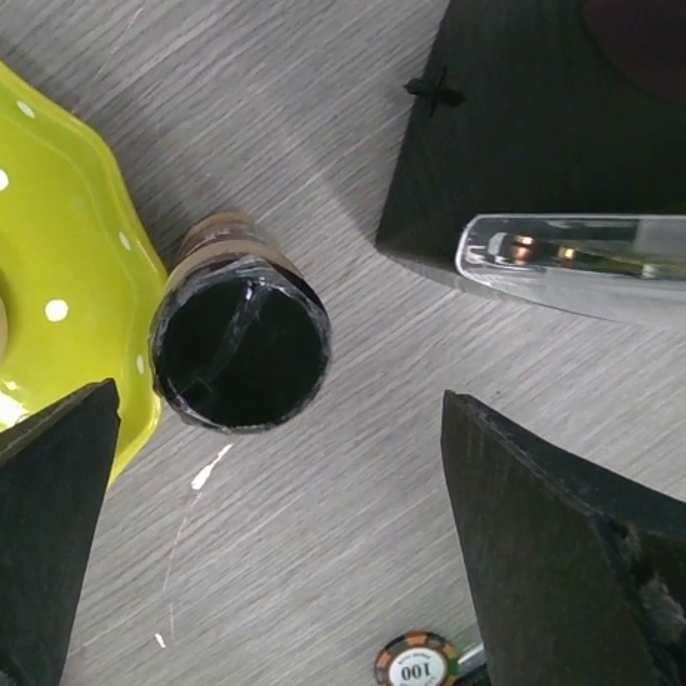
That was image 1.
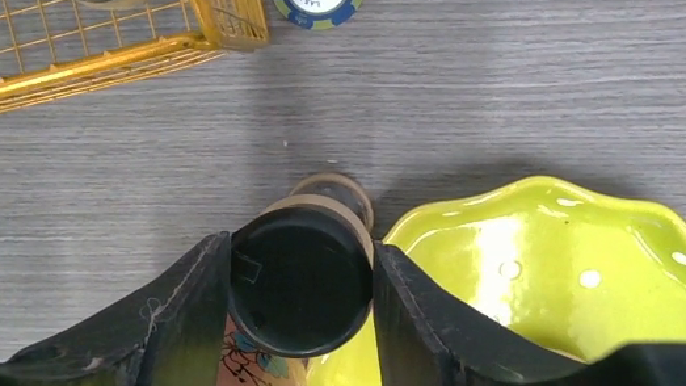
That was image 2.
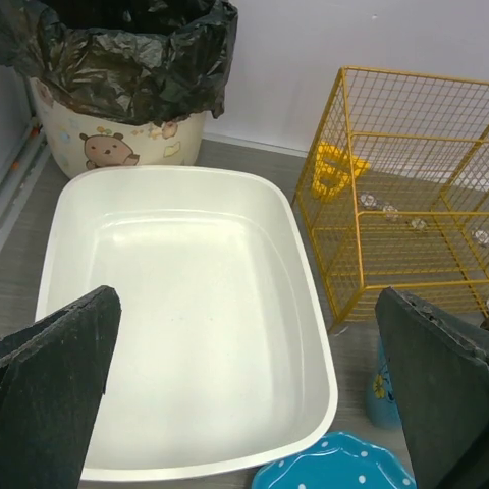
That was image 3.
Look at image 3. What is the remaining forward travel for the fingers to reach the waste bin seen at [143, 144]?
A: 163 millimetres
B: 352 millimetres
B
